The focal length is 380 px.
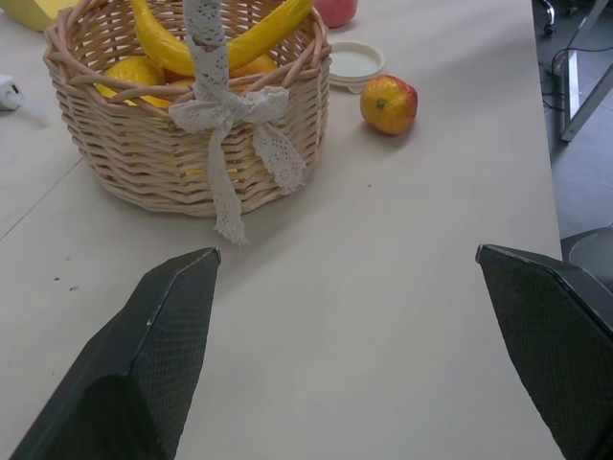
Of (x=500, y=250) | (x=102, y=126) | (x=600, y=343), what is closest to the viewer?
(x=600, y=343)

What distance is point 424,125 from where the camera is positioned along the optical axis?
0.384 metres

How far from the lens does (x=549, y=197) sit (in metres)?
0.330

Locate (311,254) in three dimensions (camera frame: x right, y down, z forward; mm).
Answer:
(5, 20, 282)

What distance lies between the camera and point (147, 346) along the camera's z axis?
60 mm

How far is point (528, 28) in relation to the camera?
0.526 metres

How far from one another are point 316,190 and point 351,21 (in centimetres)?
33.3

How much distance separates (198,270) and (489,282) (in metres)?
0.072

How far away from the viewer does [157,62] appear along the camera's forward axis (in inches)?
12.90

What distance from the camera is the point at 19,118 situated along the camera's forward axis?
0.378 metres

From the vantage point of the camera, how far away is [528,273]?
7.9 centimetres

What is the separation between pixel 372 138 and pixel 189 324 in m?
0.323

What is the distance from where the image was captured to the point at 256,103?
216 millimetres

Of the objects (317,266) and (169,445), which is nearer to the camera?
(169,445)

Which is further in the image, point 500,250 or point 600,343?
point 500,250

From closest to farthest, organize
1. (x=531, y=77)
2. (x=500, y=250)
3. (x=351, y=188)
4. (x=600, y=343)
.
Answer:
(x=600, y=343) < (x=500, y=250) < (x=351, y=188) < (x=531, y=77)

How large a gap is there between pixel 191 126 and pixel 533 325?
0.192 m

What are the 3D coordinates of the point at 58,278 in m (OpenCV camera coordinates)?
(-0.174, 0.036, 0.263)

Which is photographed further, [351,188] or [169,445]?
[351,188]

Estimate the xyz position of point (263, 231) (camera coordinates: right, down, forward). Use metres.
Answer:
(-0.032, 0.003, 0.293)

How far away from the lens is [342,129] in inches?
14.82
